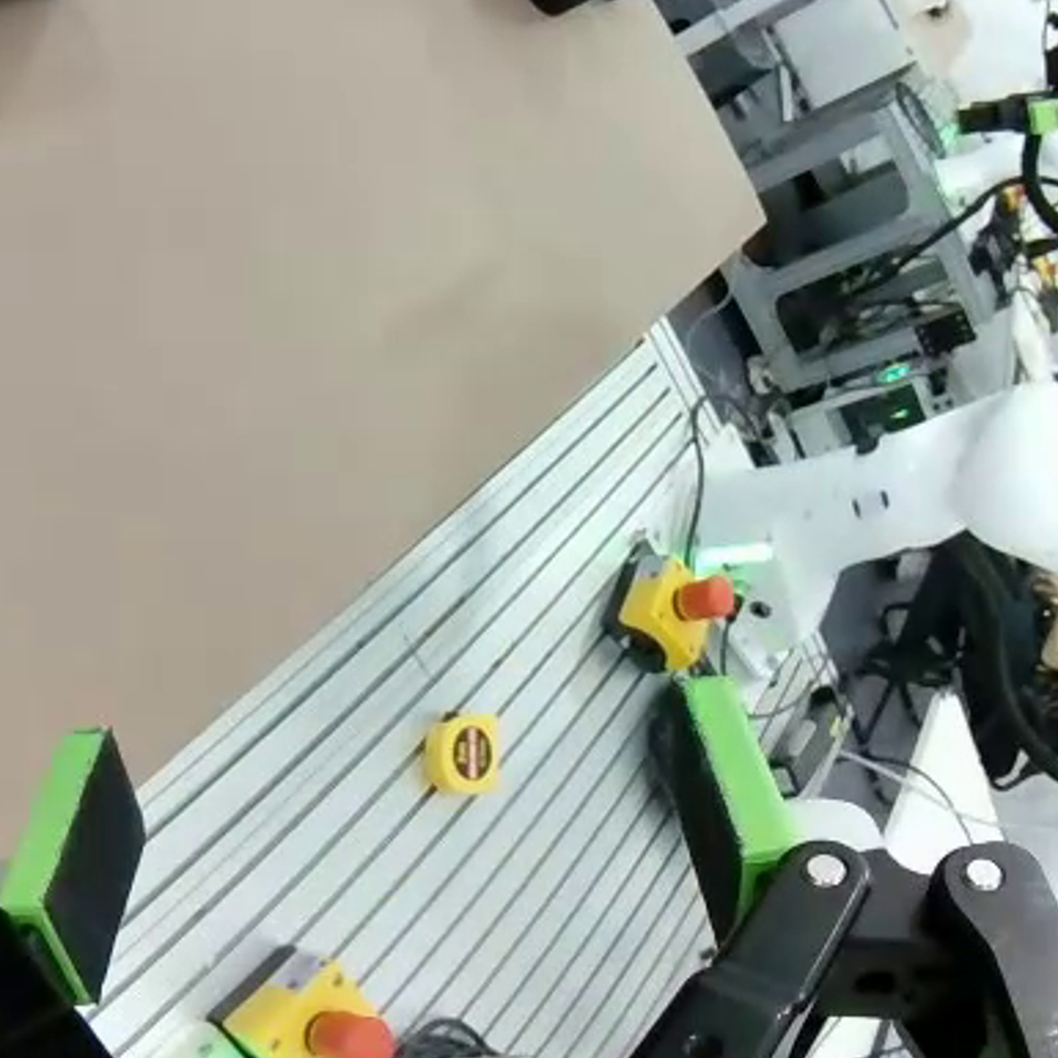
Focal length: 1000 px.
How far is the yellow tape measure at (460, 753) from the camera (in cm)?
73.2
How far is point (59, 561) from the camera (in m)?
0.421
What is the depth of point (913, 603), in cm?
281.3
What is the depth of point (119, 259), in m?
0.478
